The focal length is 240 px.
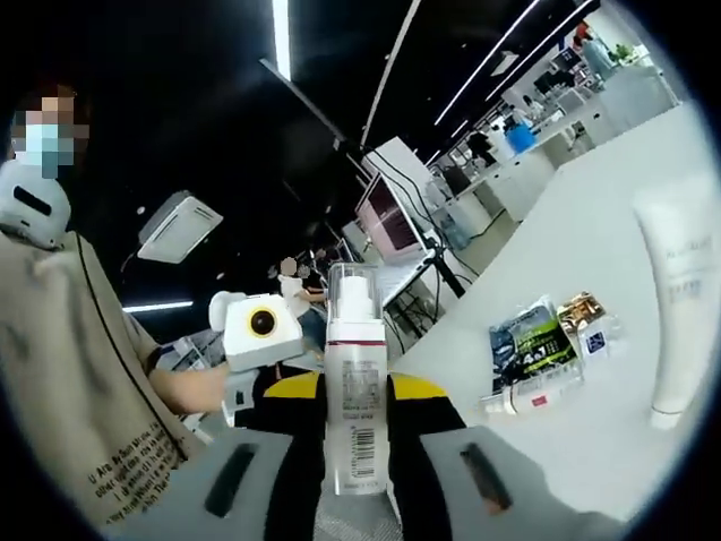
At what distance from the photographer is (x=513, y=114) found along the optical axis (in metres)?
3.353

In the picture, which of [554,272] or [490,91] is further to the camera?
[490,91]

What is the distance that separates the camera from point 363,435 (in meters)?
0.092

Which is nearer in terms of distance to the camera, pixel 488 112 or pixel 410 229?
pixel 410 229

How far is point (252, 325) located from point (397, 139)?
4.654 m

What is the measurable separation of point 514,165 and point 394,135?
9.691 feet

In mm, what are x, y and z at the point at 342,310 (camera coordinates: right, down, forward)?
(-9, 20, 114)

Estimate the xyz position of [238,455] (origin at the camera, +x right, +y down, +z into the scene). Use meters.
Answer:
(-0.033, 0.051, 0.044)

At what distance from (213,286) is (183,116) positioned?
11.902 ft

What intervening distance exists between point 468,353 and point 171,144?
2456 millimetres

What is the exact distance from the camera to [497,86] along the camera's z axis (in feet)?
10.942

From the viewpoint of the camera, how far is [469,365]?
12.85 inches

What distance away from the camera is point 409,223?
1.851ft

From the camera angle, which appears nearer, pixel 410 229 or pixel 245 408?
pixel 245 408

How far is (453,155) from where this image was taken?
4664 millimetres

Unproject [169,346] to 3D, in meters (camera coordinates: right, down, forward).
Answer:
(-4.199, 1.693, 3.779)

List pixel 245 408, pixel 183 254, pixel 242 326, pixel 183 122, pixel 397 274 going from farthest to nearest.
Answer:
pixel 183 254, pixel 183 122, pixel 397 274, pixel 242 326, pixel 245 408

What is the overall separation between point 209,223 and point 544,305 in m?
3.099

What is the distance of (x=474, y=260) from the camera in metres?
2.616

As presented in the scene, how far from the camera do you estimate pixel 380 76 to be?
95.54 inches

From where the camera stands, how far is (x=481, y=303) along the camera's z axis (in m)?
0.455

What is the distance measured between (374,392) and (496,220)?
3838mm

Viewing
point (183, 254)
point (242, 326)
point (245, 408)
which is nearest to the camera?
point (245, 408)
